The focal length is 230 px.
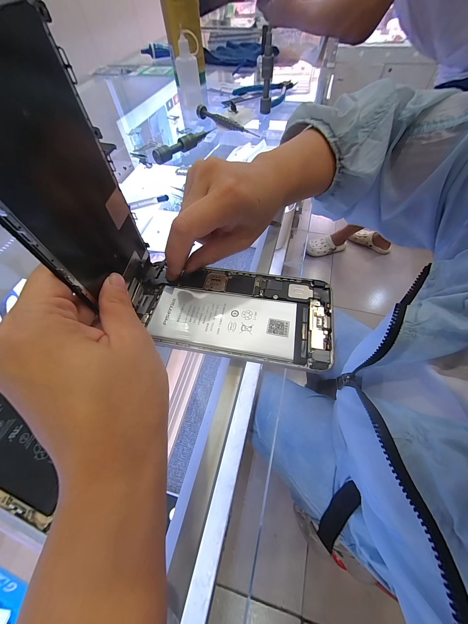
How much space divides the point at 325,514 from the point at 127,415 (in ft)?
1.50

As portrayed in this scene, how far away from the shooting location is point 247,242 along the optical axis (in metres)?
0.19

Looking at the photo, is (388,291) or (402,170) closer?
(402,170)

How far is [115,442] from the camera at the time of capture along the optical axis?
8.8 cm

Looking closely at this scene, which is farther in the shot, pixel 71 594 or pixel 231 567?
pixel 231 567

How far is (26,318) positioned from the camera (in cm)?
9.0

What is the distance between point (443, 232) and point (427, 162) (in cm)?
7.1

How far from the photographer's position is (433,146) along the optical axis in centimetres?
21.9

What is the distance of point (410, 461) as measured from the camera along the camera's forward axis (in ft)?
0.46

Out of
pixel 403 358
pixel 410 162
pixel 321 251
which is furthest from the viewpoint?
pixel 321 251

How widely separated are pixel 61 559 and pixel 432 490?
0.18 m

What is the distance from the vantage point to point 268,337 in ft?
0.54

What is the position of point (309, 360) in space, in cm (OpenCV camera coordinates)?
(5.2, 3.3, 15.4)

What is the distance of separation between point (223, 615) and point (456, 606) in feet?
3.17

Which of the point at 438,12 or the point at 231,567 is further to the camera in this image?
the point at 231,567

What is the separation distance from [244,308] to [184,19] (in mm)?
556

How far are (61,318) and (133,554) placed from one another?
91mm

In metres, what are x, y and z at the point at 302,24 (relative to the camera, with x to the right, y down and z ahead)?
(0.215, -0.908, 0.712)

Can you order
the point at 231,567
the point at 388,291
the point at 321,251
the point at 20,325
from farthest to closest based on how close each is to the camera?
the point at 321,251 > the point at 388,291 > the point at 231,567 > the point at 20,325

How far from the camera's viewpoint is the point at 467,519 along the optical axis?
117mm

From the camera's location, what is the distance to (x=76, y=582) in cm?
6.9

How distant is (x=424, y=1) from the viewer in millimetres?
589

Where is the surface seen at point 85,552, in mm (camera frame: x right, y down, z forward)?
(-48, 78, 74)
